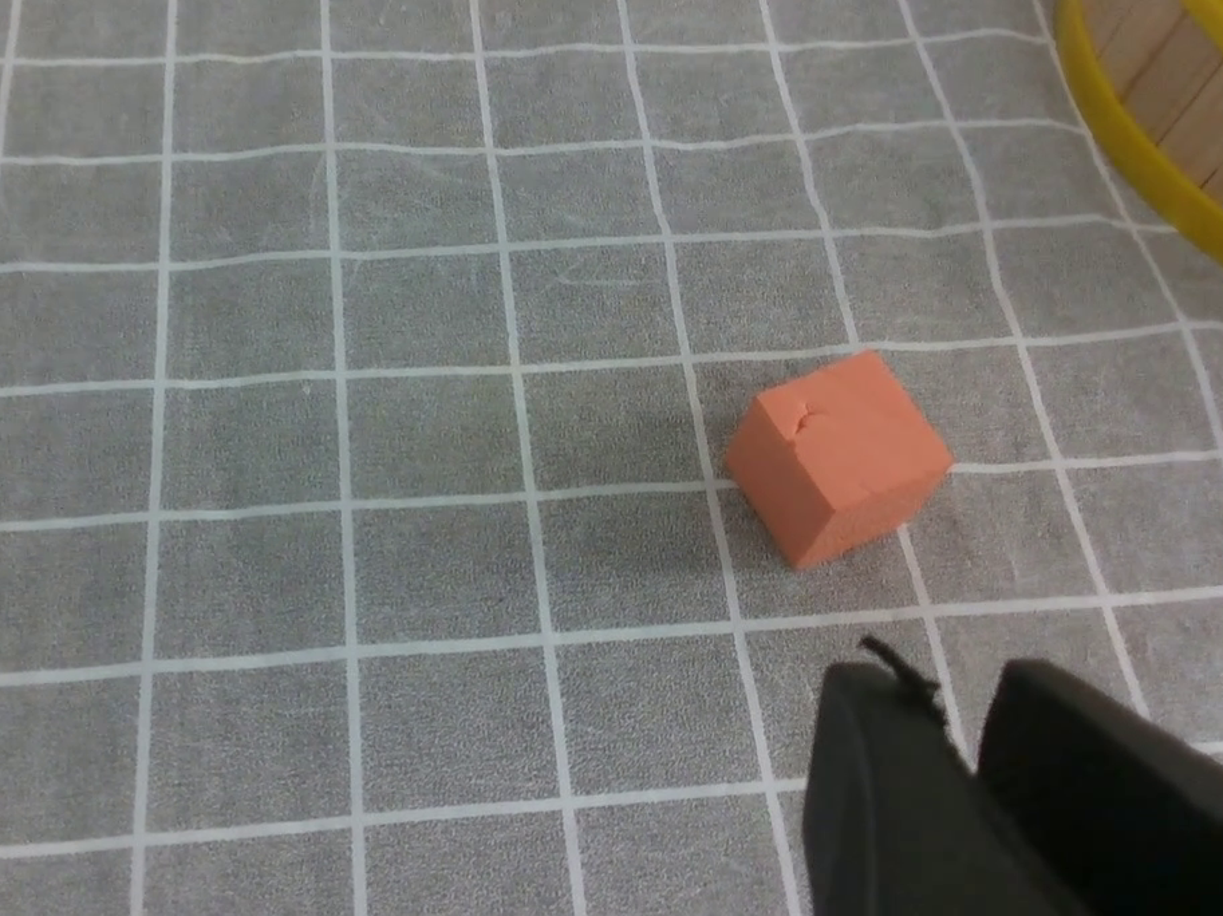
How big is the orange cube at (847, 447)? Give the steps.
Real size ≈ 4.7 cm
Endpoints: (755, 508), (915, 404)
Size in pixels = √((915 - 755)² + (508 - 404)²) = 191 px
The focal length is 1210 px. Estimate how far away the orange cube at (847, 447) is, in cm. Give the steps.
Depth = focal length · real size / size in pixels = 1210 · 4.7 / 191 = 29.8 cm
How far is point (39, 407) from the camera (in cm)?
31.9
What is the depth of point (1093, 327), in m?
0.355
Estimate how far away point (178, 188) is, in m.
0.357
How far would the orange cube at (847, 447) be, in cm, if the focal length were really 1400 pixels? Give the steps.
Depth = focal length · real size / size in pixels = 1400 · 4.7 / 191 = 34.5 cm
